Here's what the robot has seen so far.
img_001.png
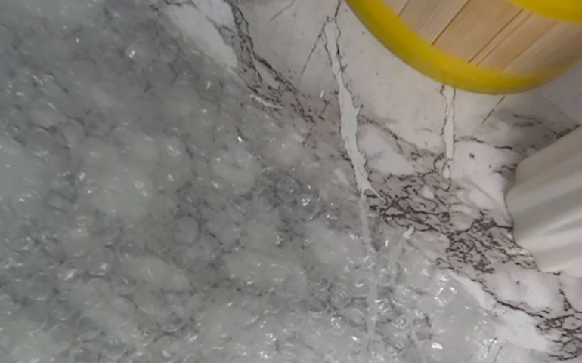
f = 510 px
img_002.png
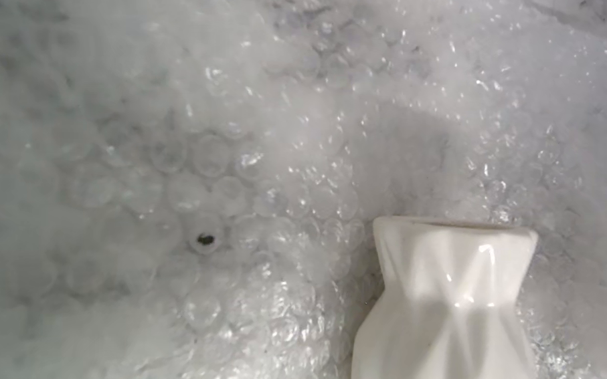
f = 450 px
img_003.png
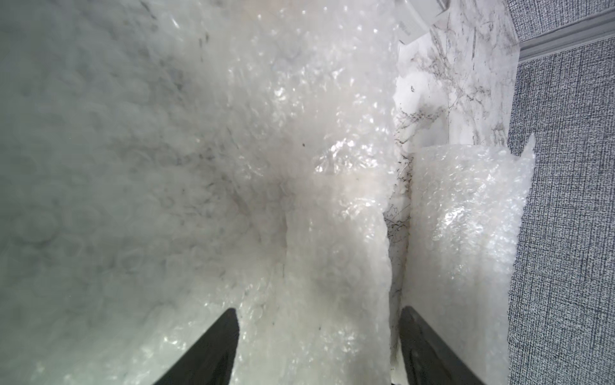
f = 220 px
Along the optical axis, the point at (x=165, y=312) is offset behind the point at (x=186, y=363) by 44 mm.
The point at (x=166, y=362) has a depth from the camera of 110 mm.
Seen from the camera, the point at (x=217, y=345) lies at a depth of 75 mm.
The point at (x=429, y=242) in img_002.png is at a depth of 122 mm.
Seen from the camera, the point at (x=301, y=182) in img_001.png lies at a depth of 207 mm.
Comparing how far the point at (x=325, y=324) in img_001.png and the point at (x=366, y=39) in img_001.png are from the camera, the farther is the point at (x=366, y=39) in img_001.png.
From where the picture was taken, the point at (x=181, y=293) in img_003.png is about 112 mm away.
